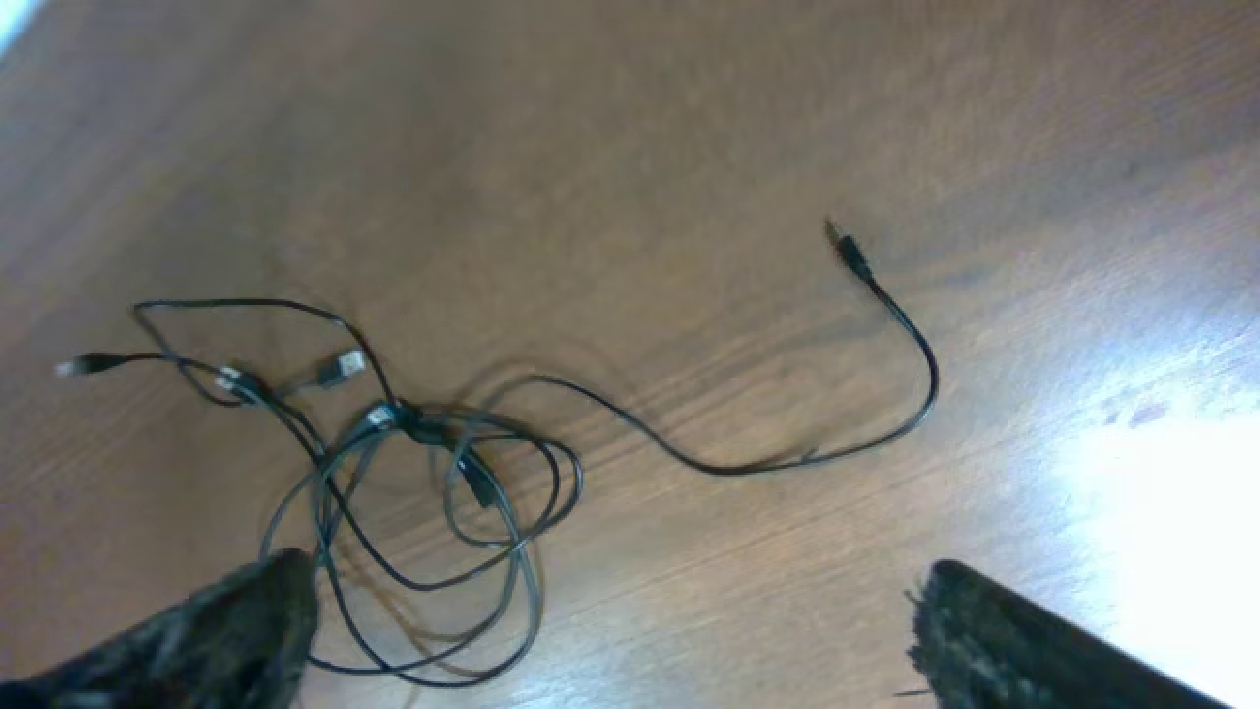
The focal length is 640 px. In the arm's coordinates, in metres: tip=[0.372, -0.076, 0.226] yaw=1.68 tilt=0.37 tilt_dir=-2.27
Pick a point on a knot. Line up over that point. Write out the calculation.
Knot: pixel (422, 426)
Spot straight below the gripper: (749, 347)
Error right in the picture ~ -0.187 m
Error up in the picture ~ -0.055 m
Picture right, in the arm's axes = (cos(yaw), sin(yaw)) = (cos(1.68), sin(1.68)) = (-0.109, 0.994)
Picture up, in the arm's axes = (-sin(yaw), cos(yaw)) = (-0.994, -0.109)
Move = error right * picture right + error up * picture up = -0.187 * (-0.109, 0.994) + (-0.055) * (-0.994, -0.109) = (0.075, -0.180) m
New position = tip + move = (0.372, -0.076) + (0.075, -0.180) = (0.447, -0.256) m
Distance to move = sqrt(0.075**2 + (-0.180)**2) = 0.195 m
Lined up before the move (within 0.02 m)? 0.195 >= 0.02, so no
